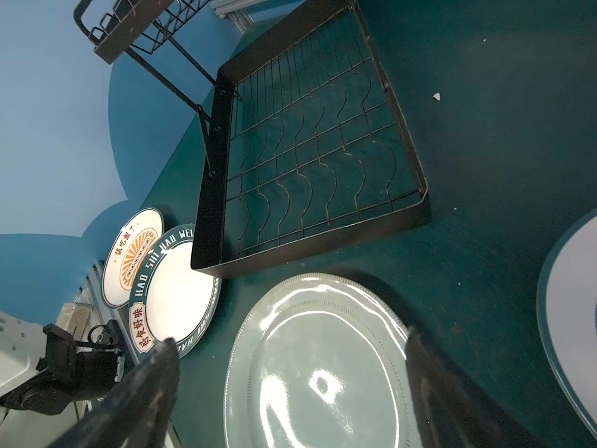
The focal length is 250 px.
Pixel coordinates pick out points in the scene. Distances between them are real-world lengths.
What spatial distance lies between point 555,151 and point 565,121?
30mm

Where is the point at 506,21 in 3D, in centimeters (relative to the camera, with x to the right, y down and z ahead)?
(24.7, -22.6, 29.6)

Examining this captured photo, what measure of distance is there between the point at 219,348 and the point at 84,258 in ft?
1.691

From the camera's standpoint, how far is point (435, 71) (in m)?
0.320

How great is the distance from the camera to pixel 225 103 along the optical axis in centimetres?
48.7

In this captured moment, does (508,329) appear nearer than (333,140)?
Yes

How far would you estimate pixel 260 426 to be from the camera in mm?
280

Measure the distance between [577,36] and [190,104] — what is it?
47.4 cm

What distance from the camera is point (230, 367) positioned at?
30.6 cm

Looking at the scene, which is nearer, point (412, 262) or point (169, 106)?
point (412, 262)

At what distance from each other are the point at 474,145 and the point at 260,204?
0.277 m

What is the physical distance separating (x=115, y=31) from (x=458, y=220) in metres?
0.394

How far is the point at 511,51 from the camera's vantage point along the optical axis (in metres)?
0.282

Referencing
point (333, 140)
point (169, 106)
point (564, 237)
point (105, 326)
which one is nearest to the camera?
point (564, 237)

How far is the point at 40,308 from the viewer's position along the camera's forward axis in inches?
23.28

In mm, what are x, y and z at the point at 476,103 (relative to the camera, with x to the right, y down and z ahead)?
(197, -127, 283)

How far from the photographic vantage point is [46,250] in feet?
1.822

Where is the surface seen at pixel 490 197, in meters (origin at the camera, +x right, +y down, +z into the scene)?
(0.182, -0.025, 0.250)

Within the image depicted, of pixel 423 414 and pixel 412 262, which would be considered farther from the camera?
pixel 412 262

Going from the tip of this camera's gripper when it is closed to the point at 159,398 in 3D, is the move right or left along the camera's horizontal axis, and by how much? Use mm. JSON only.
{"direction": "left", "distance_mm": 41}

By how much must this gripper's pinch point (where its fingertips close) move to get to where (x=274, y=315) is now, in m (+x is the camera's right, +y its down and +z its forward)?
(-0.023, 0.056, 0.207)

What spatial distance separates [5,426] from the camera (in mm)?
573

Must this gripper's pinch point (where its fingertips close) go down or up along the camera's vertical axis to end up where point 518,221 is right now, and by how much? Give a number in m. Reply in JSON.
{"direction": "up", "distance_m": 0.046}

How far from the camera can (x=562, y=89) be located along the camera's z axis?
248 millimetres

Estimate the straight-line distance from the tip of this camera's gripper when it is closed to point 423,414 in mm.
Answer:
48

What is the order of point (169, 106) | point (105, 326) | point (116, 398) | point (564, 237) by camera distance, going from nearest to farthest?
1. point (116, 398)
2. point (564, 237)
3. point (105, 326)
4. point (169, 106)

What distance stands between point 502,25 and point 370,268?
313 millimetres
